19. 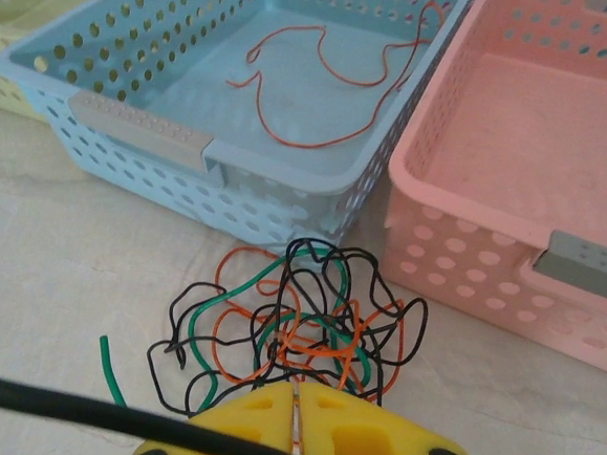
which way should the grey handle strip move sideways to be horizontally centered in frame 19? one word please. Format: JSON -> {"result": "right"}
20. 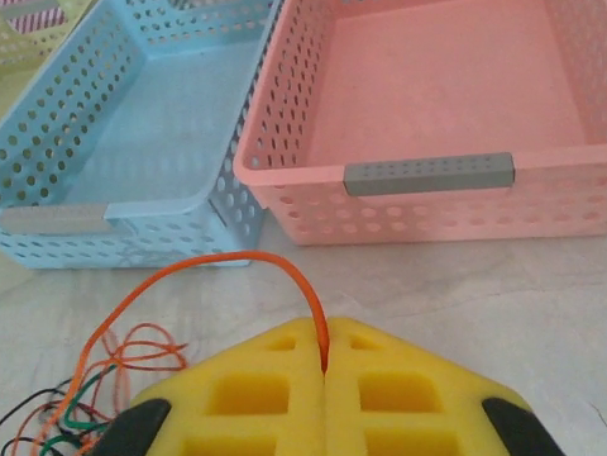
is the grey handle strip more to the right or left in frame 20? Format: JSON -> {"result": "right"}
